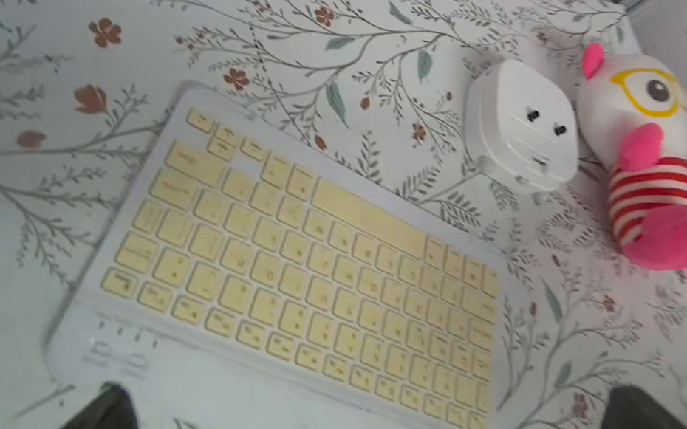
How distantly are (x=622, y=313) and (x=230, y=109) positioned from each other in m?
0.334

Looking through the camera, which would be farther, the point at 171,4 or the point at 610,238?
the point at 610,238

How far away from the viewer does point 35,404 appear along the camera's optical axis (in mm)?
219

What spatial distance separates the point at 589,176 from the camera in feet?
1.398

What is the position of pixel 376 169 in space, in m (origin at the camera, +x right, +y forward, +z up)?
(0.022, 0.321, 0.029)

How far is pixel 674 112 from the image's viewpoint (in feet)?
1.316

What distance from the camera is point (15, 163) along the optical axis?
234 millimetres

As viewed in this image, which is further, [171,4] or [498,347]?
[498,347]

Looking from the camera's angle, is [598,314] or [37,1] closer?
[37,1]

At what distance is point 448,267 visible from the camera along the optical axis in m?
0.325

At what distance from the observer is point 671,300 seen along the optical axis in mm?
430

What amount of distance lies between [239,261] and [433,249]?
0.124 meters

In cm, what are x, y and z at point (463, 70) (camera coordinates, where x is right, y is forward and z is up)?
(9.9, 38.7, 11.1)

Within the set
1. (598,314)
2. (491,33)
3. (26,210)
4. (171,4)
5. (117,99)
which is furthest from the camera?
(491,33)

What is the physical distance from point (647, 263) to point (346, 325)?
0.279m

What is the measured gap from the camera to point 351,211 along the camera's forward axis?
0.303 meters

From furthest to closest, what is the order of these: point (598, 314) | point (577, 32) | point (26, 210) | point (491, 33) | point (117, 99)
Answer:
point (577, 32) > point (491, 33) > point (598, 314) > point (117, 99) > point (26, 210)

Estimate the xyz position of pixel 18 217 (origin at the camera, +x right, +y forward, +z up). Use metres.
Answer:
(-0.138, 0.230, 0.001)

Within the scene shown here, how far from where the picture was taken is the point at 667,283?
434 millimetres

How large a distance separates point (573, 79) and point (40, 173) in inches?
17.25

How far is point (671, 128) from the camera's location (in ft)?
1.304

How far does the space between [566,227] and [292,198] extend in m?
0.232

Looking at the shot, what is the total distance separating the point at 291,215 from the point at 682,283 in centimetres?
38.3
